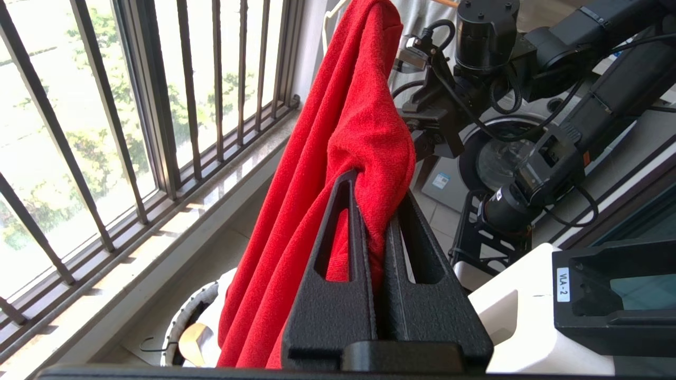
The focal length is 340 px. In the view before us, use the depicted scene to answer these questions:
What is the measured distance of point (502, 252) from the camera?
0.666 metres

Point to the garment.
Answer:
(344,132)

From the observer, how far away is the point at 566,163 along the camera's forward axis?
1.845 feet

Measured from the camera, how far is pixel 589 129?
52.9cm

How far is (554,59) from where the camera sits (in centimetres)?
39.4

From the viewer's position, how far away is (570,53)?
0.391 meters

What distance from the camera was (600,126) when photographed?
0.517m
